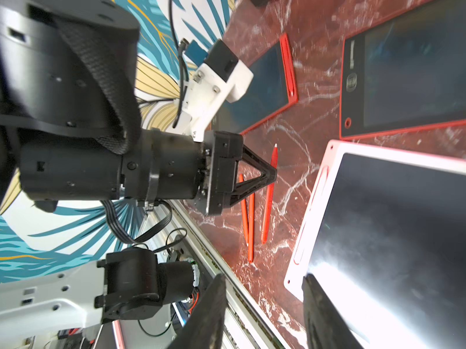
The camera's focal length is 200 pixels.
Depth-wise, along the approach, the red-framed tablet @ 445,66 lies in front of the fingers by 16 cm.
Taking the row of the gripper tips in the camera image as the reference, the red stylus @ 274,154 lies above it.
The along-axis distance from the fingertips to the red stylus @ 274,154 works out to 21 cm.
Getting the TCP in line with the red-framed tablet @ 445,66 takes 18 cm to the right and 9 cm up.
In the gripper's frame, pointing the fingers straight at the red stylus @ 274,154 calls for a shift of 2 cm to the right and 2 cm down.
